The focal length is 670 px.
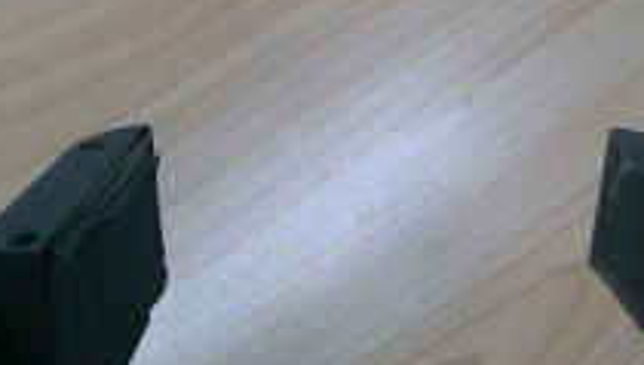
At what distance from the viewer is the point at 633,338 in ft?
0.514

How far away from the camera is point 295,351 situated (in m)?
0.146

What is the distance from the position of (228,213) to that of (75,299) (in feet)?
0.277

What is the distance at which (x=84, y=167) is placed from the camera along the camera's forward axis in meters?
0.091

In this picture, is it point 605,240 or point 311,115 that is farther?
point 311,115

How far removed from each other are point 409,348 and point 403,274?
0.058ft

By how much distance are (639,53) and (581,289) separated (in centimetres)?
8.7

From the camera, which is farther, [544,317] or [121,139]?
[544,317]

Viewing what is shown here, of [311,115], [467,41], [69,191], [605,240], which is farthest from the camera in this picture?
[467,41]

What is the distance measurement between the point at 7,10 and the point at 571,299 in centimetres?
16.7

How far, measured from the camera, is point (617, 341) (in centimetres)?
15.6

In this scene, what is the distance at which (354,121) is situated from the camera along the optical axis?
17.8 centimetres

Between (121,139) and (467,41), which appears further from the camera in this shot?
(467,41)

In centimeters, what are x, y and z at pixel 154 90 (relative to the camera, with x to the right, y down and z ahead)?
(-4.4, -2.4, 17.6)

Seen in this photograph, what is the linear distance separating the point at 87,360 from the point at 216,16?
0.131m

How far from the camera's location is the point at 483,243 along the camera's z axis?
165 mm

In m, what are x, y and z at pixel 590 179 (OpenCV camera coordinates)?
(0.073, -0.001, 0.178)

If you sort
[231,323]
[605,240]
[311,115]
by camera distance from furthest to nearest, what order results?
[311,115], [231,323], [605,240]

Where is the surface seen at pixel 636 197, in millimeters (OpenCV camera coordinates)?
(46, 2, 96)

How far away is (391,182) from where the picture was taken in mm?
170

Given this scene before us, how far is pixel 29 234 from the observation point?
0.075m

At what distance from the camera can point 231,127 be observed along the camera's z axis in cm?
17.3

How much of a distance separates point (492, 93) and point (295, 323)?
0.289ft
